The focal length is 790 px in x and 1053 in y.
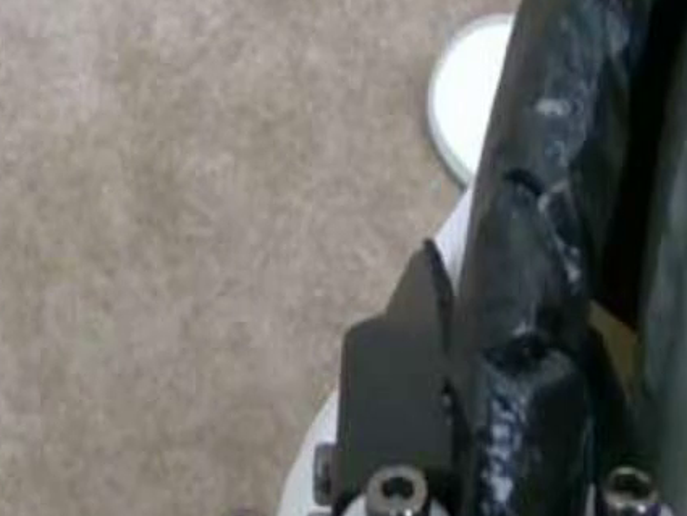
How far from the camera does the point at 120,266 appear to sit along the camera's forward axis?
20.65 inches

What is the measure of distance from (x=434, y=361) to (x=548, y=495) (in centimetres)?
2.3

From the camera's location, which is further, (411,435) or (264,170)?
(264,170)

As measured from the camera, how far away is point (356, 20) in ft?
2.117

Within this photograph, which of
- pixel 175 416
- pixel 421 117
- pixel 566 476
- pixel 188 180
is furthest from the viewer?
pixel 421 117

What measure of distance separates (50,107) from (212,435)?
0.703ft

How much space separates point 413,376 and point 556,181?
2.8cm

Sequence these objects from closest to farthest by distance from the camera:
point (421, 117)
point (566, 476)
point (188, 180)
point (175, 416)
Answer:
point (566, 476)
point (175, 416)
point (188, 180)
point (421, 117)

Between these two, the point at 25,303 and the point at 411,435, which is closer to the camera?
the point at 411,435

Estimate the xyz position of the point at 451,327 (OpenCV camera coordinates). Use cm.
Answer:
(1.6, 0.7, 11.2)

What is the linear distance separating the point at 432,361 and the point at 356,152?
19.19 inches

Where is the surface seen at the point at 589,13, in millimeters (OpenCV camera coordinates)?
(35, -26, 112)

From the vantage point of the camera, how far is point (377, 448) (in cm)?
10.3

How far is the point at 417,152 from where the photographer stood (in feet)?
1.980

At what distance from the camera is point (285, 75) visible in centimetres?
61.1

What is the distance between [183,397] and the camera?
1.628 feet

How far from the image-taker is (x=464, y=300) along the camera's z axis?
10.8 cm

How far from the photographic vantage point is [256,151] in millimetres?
578

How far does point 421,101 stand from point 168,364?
0.254m

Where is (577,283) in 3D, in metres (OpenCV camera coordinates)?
(0.032, 0.003, 0.105)

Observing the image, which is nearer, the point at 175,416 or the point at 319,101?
the point at 175,416

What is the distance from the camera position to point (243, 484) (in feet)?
1.571

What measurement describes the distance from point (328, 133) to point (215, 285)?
12.9 centimetres
